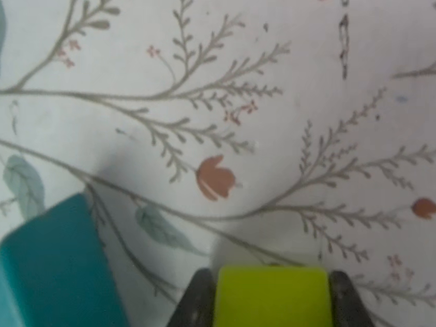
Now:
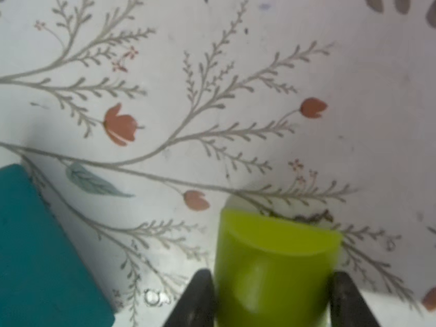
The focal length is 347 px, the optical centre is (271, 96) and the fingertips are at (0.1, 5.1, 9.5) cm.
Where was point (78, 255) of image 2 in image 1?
[124, 309]
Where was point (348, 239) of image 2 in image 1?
out of view
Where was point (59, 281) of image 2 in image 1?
out of view
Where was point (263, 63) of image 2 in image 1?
[386, 153]
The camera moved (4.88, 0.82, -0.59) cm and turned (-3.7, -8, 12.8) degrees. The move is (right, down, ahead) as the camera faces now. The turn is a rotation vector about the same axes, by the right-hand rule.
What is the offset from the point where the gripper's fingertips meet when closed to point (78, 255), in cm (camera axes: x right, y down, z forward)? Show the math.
In image 1: (124, 309)
Lens distortion: small
With the camera's turn undone = (124, 309) rotated by (3.7, 8, -12.8) degrees = (226, 292)
Parallax in x = 226 - 78 = 148 px
Pixels from centre = 226 - 271 = -45 px
Depth = (focal length * move right - pixels from centre * move ahead) / parallax = (347 * 4.88 - (-45) * (-0.59)) / 148 = (1693.36 - 26.55) / 148 = 1666.81 / 148 = 11.3 cm
Right of the camera ≈ -6.3 cm
Down from the camera ≈ 4.8 cm
From the fingertips = (right, down, depth) - fingertips = (-6.3, 4.8, 11.3) - (0.1, 5.1, 9.5) = (-6.4, -0.3, 1.8) cm
Would closing now pinch that exact spot? no
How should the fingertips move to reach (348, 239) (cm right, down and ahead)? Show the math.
In image 1: out of view, so can't triangulate
Depth by eye ≈ 10.0 cm
Right of the camera ≈ 2.2 cm
Down from the camera ≈ 3.8 cm
From the fingertips = (right, down, depth) - fingertips = (2.2, 3.8, 10.0) - (0.1, 5.1, 9.5) = (2.1, -1.3, 0.5) cm
Would closing now pinch that exact spot? maybe
